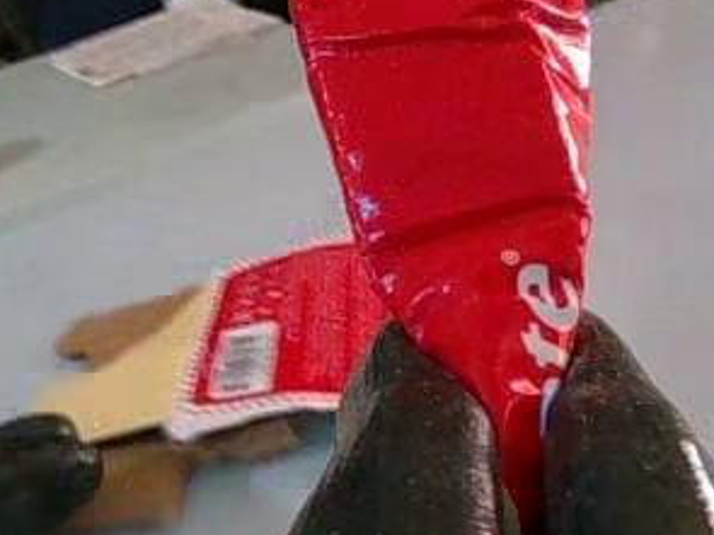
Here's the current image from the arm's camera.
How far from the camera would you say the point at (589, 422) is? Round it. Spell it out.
seven centimetres
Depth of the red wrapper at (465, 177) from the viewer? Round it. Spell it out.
ten centimetres
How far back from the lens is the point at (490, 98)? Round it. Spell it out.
ten centimetres
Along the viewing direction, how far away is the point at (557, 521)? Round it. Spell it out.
seven centimetres
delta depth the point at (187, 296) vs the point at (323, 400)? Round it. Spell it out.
eight centimetres
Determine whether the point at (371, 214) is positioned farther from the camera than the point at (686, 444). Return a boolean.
true
